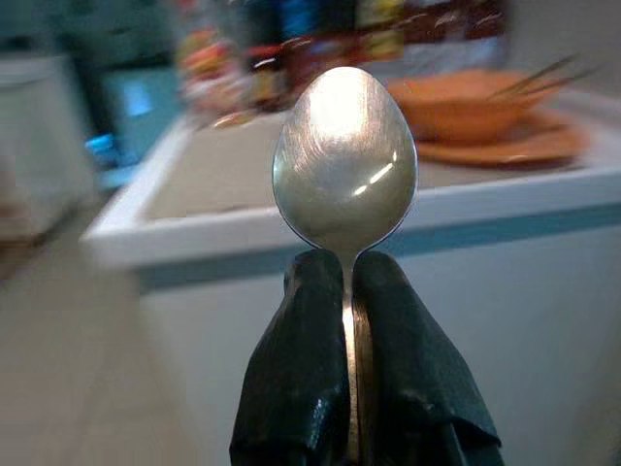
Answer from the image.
### Please tell me the depth of the metal spoon located at 346,156 as seen from the camera. Tell me briefly.
Depth: 4.6 in.

### Give me the range from the camera to point 376,259. Tell me briefly.
I'd estimate 3.9 in.

### What's the depth to point 238,252? Tell me briefly.
Close to 14.2 in.

### Which one's further back, point 338,263 or point 256,259? Tell me briefly.
Point 256,259 sits farther back.

### Is point 217,208 out past 9 in from the camera?
Yep

### Judging from the image, how far is point 238,252 from the metal spoon located at 346,156? Tell me briefly.
Close to 10.2 in.

